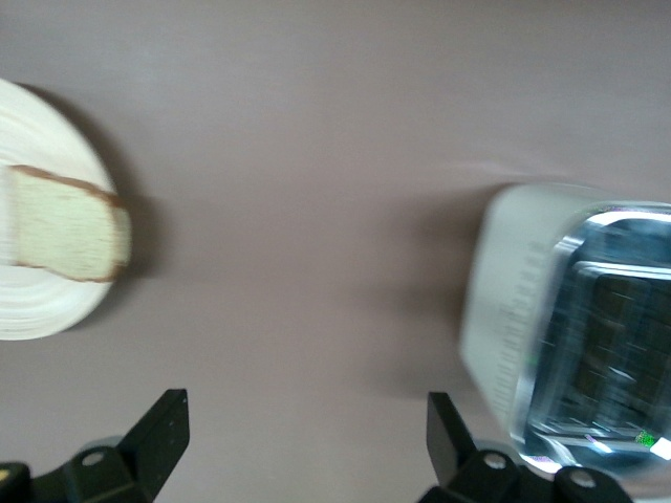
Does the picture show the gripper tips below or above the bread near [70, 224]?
Below
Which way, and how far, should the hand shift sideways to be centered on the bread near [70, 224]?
Left by 275 millimeters
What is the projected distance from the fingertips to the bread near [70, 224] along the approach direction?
281 millimeters
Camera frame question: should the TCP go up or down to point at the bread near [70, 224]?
Up
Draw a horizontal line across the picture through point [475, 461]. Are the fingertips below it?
No
